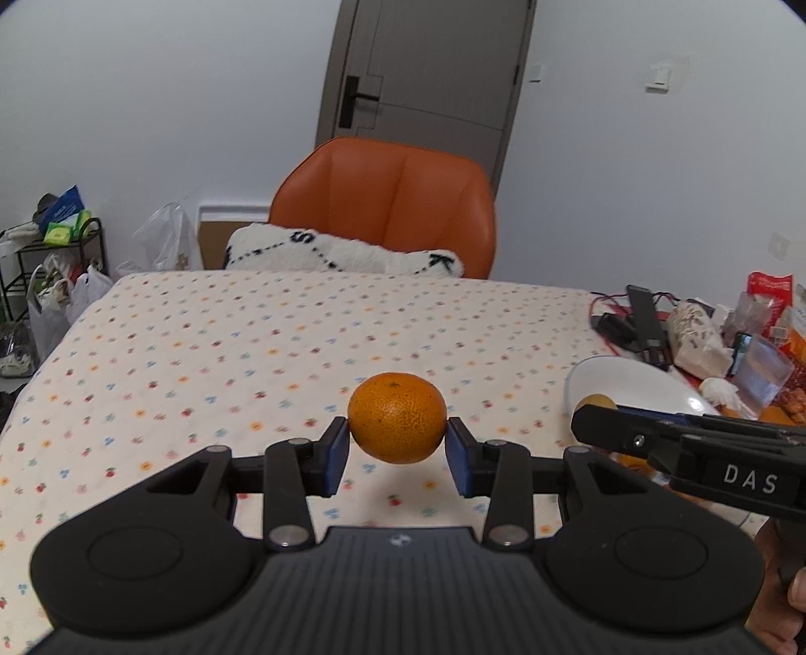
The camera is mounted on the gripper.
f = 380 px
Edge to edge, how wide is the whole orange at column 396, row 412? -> roughly 3.9 cm
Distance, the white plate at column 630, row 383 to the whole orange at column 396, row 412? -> roughly 28.3 cm
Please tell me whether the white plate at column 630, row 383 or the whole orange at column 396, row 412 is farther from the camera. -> the white plate
